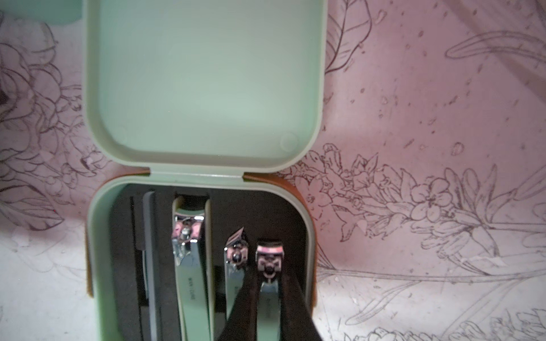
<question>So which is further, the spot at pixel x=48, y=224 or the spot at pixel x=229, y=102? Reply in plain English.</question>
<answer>The spot at pixel x=48, y=224 is further.</answer>
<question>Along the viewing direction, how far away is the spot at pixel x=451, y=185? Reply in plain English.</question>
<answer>That's 9.8cm.</answer>
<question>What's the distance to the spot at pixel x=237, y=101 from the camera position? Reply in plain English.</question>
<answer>About 9.1cm.</answer>
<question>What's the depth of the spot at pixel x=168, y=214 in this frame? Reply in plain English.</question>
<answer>Depth: 9.3cm.</answer>
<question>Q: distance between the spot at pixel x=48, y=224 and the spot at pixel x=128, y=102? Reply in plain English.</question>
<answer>Somewhere around 9.0cm.</answer>
